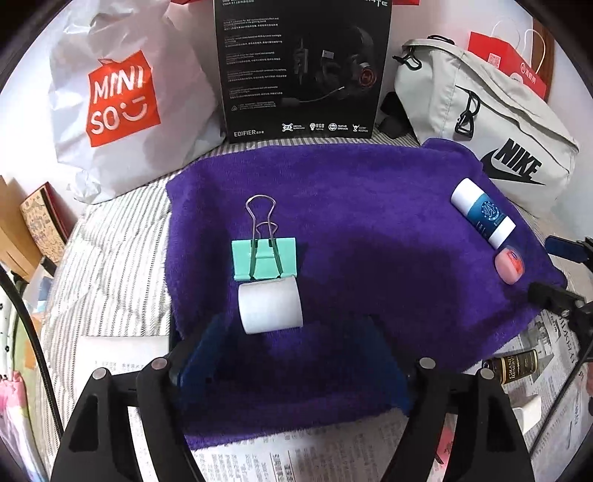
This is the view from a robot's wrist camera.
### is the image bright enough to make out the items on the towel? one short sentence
Yes, the scene is well lit and the items on the towel are clear.

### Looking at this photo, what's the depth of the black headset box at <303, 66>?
200 millimetres

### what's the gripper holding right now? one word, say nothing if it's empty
Nothing

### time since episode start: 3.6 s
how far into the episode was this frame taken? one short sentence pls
It was taken 3.6 s after the episode started.

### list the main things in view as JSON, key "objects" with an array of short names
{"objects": ["purple towel", "binder clip", "white roll", "blue and white tube", "pink item", "Miniso bag", "Edifier headset box", "Nike bag", "red paper bag", "newspaper"]}

